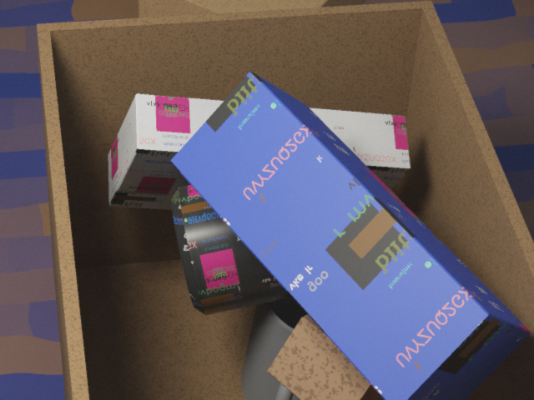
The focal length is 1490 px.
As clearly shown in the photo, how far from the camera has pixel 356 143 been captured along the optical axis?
953 mm

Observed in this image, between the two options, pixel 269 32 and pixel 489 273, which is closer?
pixel 489 273

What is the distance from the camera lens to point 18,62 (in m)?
1.274

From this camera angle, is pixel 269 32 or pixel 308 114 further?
pixel 269 32

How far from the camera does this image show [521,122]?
1250 millimetres

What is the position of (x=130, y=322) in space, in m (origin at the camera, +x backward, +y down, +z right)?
(-1.060, 0.087, -0.097)

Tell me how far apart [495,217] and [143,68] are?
26.0cm

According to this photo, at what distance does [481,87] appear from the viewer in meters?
1.281

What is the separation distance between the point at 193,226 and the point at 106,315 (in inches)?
7.75

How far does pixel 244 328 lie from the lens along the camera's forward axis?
1.061m

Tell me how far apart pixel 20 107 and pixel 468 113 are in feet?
1.509

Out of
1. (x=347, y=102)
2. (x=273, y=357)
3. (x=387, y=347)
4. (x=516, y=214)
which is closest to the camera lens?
(x=387, y=347)

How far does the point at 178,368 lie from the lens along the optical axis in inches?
40.59

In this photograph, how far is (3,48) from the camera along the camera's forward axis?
1.288 metres

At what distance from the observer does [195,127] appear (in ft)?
3.032

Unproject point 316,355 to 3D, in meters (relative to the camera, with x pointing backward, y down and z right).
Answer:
(-0.840, 0.088, 0.028)

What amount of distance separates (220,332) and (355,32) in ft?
0.769

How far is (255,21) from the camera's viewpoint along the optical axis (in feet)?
3.179

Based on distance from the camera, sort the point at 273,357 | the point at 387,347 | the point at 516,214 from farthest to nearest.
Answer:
1. the point at 273,357
2. the point at 516,214
3. the point at 387,347

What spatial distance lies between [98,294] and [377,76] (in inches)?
10.09

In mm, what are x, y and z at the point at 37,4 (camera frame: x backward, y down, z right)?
(-1337, -175, -206)

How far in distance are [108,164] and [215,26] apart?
0.440 feet
